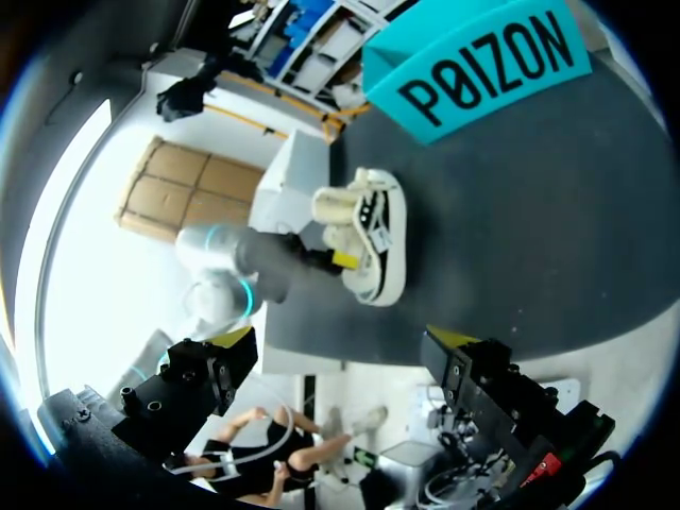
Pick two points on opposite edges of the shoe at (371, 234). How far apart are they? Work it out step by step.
Actual size ≈ 20.3 cm
Edges: (348, 183), (400, 296)
Size in pixels = sqrt((400 - 348)^2 + (296 - 183)^2) = 124 px
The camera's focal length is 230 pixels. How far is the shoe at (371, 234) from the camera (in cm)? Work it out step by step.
Distance from the camera = focal length * actual size / size in pixels = 230 * 20.3 / 124 = 37.7 cm
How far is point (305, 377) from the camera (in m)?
1.703
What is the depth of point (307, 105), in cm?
215.4
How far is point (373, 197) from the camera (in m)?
0.364
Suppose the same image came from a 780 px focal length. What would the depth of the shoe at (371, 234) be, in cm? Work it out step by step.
Distance from the camera = focal length * actual size / size in pixels = 780 * 20.3 / 124 = 127.7 cm
